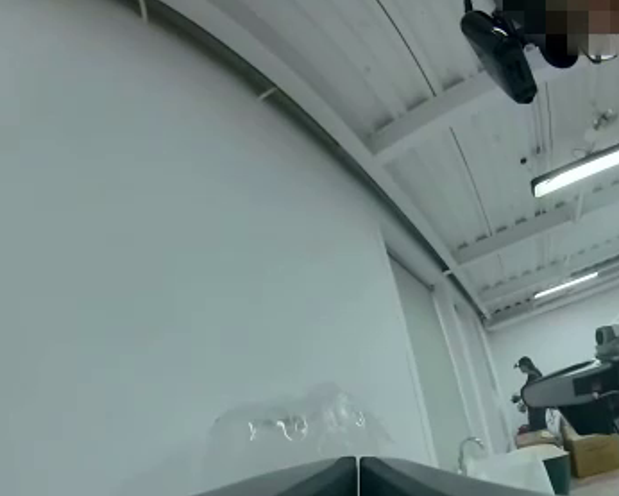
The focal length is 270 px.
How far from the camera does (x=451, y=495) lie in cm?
4.9

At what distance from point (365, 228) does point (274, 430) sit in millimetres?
1326

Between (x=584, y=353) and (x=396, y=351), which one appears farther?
(x=584, y=353)

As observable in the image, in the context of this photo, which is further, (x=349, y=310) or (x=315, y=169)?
(x=315, y=169)

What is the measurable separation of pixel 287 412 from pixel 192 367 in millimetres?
258

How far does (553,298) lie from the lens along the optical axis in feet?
10.290

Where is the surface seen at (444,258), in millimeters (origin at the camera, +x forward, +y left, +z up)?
(2362, -1255, -56)

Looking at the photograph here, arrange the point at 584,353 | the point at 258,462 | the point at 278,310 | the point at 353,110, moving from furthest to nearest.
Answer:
the point at 584,353
the point at 353,110
the point at 278,310
the point at 258,462

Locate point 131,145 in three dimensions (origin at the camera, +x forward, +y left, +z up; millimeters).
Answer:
(613, 417, 256)

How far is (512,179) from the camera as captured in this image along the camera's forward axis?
71.68 inches

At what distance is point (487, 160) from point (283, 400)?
200.4 centimetres

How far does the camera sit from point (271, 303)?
693 millimetres

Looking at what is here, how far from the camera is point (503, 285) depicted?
10.472 ft

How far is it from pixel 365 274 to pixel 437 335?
1439 millimetres

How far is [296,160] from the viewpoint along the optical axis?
49.07 inches

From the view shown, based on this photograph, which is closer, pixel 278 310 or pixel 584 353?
pixel 278 310

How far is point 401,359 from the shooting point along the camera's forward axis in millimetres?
1082

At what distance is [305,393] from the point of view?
0.604 metres

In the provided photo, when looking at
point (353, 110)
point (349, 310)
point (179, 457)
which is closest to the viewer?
point (179, 457)

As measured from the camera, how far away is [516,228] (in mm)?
2226

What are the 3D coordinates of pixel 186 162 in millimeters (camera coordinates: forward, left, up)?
(730, 324, 236)

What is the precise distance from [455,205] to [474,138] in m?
0.629

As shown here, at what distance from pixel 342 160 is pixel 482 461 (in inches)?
80.11
